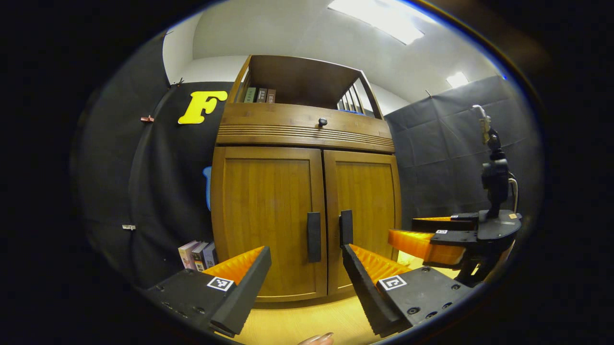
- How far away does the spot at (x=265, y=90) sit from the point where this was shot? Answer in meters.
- Relative to the camera, the spot at (x=265, y=90) sits at a depth of 0.679 meters.
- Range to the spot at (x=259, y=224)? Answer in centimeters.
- The distance from the camera to the spot at (x=259, y=224) is 34.6 centimeters.
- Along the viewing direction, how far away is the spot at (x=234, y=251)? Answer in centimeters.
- The spot at (x=234, y=251) sits 31.0 centimeters from the camera.
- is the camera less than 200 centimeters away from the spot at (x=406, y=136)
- Yes.
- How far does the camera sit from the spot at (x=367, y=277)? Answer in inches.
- The spot at (x=367, y=277) has a depth from the camera of 3.1 inches.
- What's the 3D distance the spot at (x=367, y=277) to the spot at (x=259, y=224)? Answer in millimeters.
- The spot at (x=367, y=277) and the spot at (x=259, y=224) are 314 millimeters apart.
